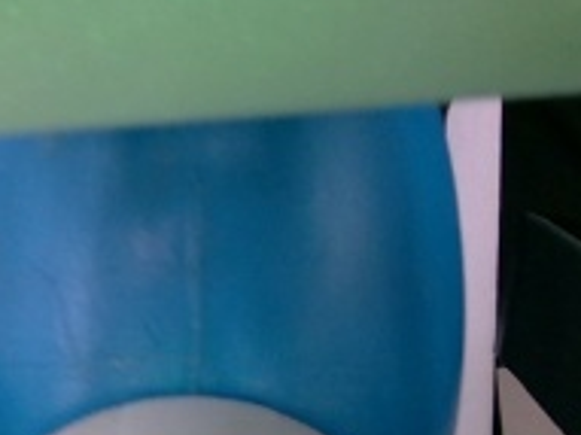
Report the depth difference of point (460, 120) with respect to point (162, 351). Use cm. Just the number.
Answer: 18.6
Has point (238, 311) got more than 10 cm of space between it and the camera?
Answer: No.
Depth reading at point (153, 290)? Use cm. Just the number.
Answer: 6.2
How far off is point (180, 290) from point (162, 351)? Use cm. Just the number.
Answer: 0.6
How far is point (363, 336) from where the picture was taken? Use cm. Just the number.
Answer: 6.7
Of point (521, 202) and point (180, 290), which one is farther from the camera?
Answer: point (521, 202)
